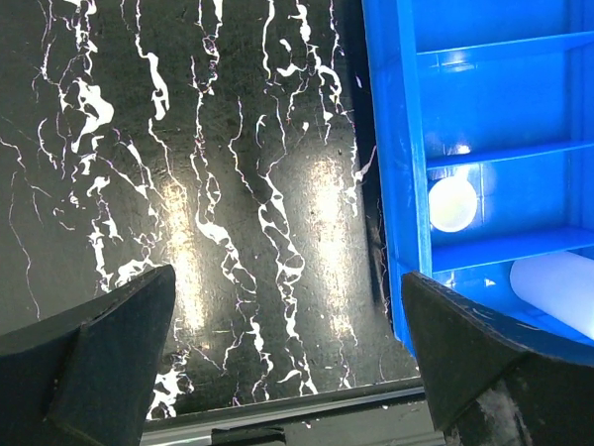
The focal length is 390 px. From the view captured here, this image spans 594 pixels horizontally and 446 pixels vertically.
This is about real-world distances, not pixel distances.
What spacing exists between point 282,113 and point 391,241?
14.3 cm

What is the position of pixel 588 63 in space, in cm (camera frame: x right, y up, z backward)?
(24.8, 13.5, -32.8)

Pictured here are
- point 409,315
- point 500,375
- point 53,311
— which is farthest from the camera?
point 53,311

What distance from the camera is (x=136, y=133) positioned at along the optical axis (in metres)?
0.320

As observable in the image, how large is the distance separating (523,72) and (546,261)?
0.170m

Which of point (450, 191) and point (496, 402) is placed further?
point (450, 191)

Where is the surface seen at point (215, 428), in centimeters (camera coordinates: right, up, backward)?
(-8.0, -20.1, -37.3)

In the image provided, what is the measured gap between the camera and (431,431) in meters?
0.404

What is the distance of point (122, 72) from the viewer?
0.310 m

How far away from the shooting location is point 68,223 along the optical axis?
12.84 inches

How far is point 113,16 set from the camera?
0.992 ft

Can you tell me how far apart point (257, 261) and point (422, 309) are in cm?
23.7

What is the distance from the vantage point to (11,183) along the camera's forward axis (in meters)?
0.315

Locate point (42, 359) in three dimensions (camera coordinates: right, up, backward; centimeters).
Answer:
(-4.4, -2.4, -6.6)

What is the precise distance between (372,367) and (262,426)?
0.124 metres

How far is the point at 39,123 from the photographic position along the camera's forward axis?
1.016ft

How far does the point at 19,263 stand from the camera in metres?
0.327

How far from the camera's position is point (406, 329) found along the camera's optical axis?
33.5 cm

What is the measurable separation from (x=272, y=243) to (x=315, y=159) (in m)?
0.084

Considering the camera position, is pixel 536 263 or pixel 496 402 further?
pixel 536 263

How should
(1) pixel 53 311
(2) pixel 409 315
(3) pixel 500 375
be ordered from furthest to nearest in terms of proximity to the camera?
(1) pixel 53 311
(2) pixel 409 315
(3) pixel 500 375

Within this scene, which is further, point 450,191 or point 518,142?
point 518,142

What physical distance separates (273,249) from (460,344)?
26.0cm
